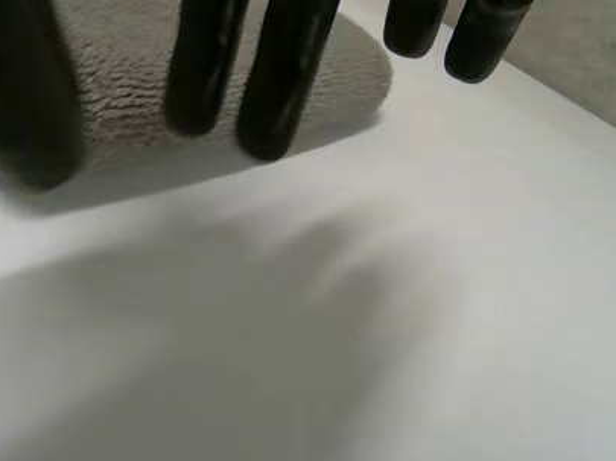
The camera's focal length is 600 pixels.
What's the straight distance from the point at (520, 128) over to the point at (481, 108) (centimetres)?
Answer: 3.2
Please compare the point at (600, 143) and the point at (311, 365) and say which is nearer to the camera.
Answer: point at (311, 365)
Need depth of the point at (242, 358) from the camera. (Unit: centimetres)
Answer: 16.3
